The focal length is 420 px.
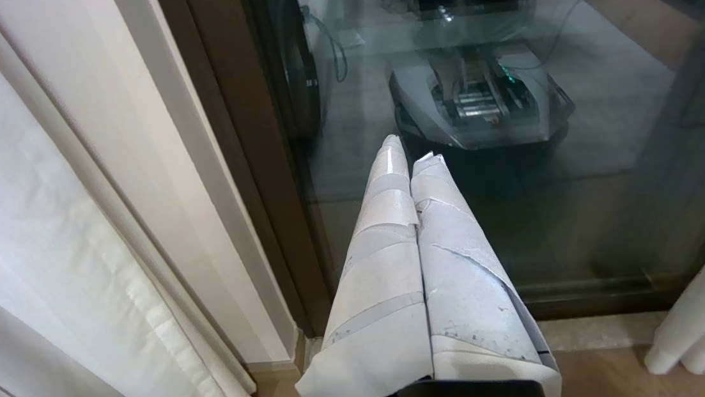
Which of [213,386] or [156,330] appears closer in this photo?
[156,330]

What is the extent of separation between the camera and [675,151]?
0.73m

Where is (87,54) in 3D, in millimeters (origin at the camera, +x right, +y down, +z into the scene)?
(-301, -165, 488)

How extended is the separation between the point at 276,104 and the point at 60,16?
0.28 meters

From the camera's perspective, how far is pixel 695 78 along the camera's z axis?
2.064 feet

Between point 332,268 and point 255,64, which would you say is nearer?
point 255,64

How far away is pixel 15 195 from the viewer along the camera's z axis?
1.534 ft

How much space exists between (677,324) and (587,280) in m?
0.21

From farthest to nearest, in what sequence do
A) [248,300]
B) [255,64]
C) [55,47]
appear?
1. [248,300]
2. [255,64]
3. [55,47]

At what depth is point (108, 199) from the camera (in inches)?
23.16

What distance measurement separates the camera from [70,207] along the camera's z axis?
0.51 metres

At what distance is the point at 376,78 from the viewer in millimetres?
640

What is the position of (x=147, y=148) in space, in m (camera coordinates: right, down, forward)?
(-0.276, -0.067, 0.575)

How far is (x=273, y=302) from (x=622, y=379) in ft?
2.59

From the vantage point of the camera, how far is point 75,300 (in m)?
0.57

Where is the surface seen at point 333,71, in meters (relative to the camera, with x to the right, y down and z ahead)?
(-0.028, -0.191, 0.632)

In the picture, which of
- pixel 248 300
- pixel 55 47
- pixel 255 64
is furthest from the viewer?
pixel 248 300

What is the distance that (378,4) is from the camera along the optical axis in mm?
568

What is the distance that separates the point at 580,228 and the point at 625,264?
0.20 metres

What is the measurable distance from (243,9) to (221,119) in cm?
17.2

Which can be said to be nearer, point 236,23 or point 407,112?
point 236,23

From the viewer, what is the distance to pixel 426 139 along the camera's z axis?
0.71m

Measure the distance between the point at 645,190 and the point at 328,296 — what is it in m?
0.70
